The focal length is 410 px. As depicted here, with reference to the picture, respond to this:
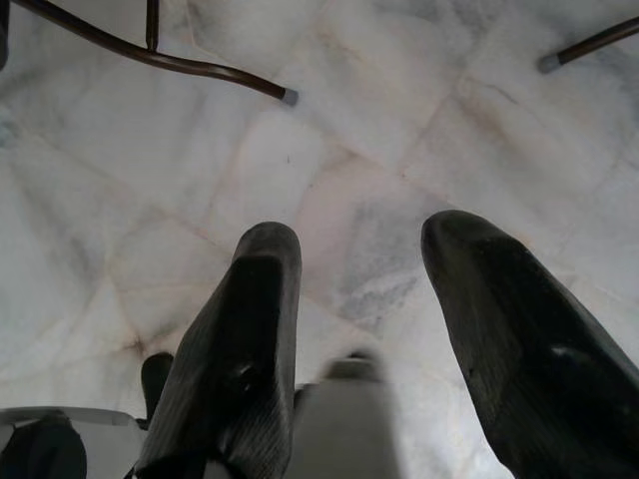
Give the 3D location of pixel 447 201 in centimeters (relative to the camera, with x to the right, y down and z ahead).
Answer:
(20.7, -6.1, 66.6)

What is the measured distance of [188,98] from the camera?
75.0cm

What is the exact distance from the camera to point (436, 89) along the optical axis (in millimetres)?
690

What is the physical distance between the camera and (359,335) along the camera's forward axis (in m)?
0.66

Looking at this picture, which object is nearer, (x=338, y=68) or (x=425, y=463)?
(x=425, y=463)

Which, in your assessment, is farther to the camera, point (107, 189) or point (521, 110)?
point (107, 189)

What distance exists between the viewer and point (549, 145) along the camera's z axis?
661 mm

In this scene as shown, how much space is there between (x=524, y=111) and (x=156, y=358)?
0.75 metres

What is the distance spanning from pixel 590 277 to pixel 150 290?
731 mm

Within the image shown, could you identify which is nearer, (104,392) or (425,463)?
(425,463)

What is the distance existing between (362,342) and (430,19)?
574 millimetres

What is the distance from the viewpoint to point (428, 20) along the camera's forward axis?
0.71 metres

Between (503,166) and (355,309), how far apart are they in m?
0.34

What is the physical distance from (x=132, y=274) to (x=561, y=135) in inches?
30.43

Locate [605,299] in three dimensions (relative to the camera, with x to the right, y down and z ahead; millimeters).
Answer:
(442, 96, 627)

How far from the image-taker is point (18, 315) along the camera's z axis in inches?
28.88

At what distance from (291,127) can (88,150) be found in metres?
0.42

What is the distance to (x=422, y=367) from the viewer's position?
25.23 inches

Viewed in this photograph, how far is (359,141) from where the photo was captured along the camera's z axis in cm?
69.3

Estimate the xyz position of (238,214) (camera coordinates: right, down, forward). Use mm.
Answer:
(-148, -42, 703)

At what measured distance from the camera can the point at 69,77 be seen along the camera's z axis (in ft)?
2.78
